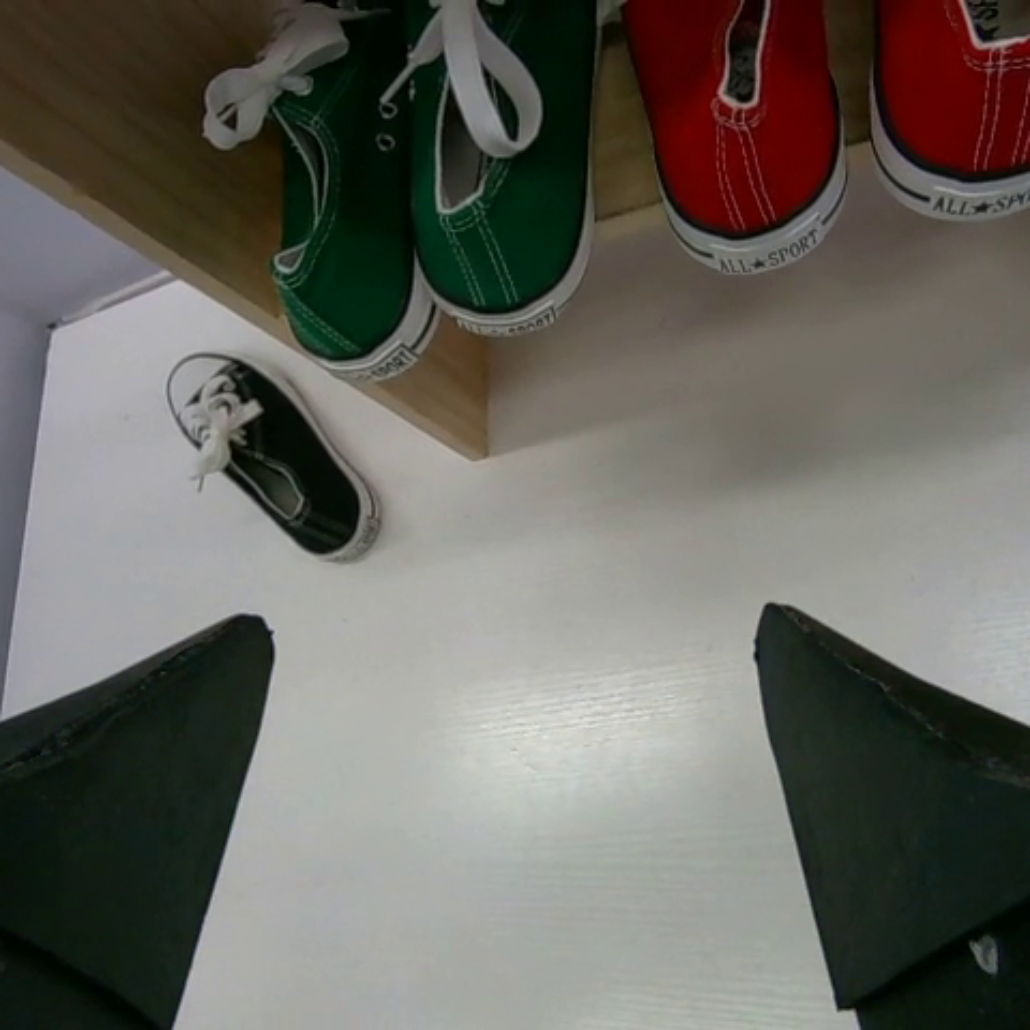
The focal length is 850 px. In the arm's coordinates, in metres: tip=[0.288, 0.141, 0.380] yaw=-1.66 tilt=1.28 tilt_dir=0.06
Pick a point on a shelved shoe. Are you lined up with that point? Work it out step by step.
Shelved shoe: at (981, 84)
Spot straight below the gripper: (835, 772)
Gap right in the image ≈ 0.101 m
Gap up in the image ≈ 0.153 m
Image right, in the arm's axes = (cos(yaw), sin(yaw)) = (cos(-1.66), sin(-1.66)) = (-0.089, -0.996)
Image up, in the arm's axes = (-sin(yaw), cos(yaw)) = (0.996, -0.089)
Move = gap right · image right + gap up · image up = 0.101 · (-0.089, -0.996) + 0.153 · (0.996, -0.089) = (0.143, -0.114) m
Goal = tip + move = (0.288, 0.141) + (0.143, -0.114) = (0.431, 0.027) m
Distance to move = √(0.143² + (-0.114)²) = 0.183 m
Lined up (within 0.02 m)? 0.183 ≥ 0.02, so no
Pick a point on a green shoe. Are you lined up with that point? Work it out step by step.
Green shoe: at (501, 151)
Spot straight below the gripper: (835, 772)
Gap right in the image ≈ -0.037 m
Gap up in the image ≈ 0.177 m
Image right, in the arm's axes = (cos(yaw), sin(yaw)) = (cos(-1.66), sin(-1.66)) = (-0.089, -0.996)
Image up, in the arm's axes = (-sin(yaw), cos(yaw)) = (0.996, -0.089)
Move = gap right · image right + gap up · image up = -0.037 · (-0.089, -0.996) + 0.177 · (0.996, -0.089) = (0.180, 0.021) m
Goal = tip + move = (0.288, 0.141) + (0.180, 0.021) = (0.468, 0.162) m
Distance to move = √(0.180² + 0.021²) = 0.181 m
Lined up (within 0.02 m)? 0.181 ≥ 0.02, so no
